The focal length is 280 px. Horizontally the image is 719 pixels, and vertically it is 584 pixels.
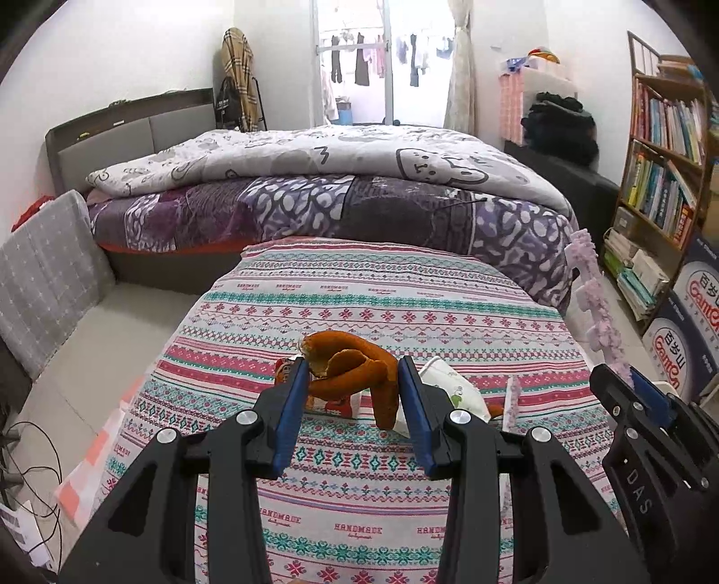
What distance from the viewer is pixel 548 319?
35.7cm

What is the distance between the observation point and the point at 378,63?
1.85 meters

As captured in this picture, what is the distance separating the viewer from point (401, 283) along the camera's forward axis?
16.67 inches

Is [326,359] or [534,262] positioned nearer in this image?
[326,359]

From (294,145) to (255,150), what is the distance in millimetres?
117

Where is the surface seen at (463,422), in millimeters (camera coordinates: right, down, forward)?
(32, 37, 72)

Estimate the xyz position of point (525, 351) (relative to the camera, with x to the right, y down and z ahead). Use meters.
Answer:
(0.228, 0.072, 0.311)

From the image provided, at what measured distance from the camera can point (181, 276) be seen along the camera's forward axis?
0.81 meters

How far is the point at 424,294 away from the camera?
15.66 inches

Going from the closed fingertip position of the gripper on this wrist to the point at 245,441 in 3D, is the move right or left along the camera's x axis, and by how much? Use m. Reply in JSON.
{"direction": "left", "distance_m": 0.031}

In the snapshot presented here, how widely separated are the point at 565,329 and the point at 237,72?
2.78 meters

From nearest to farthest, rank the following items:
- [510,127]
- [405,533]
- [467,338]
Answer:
[405,533], [467,338], [510,127]

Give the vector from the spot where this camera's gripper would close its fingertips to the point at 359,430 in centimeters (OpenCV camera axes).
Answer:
(0.6, 9.7, 12.3)

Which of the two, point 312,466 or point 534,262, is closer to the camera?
point 312,466

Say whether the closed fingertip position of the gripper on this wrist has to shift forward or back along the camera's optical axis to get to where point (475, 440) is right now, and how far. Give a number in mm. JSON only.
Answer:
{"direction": "back", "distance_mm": 67}

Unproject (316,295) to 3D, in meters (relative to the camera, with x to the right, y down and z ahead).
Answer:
(-0.055, -0.003, 0.405)

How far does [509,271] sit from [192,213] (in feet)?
2.61

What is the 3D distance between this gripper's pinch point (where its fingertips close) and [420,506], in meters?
0.17

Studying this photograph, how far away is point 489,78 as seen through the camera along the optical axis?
1.58m

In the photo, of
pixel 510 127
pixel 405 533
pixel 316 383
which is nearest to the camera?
pixel 316 383

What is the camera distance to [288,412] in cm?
8.1

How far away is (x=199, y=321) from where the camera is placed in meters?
0.37

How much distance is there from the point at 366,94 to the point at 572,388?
9.183 feet

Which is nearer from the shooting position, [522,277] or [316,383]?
[316,383]

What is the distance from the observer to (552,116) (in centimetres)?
110.0

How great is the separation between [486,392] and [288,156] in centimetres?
66.7

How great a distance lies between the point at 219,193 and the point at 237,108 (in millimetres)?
1909
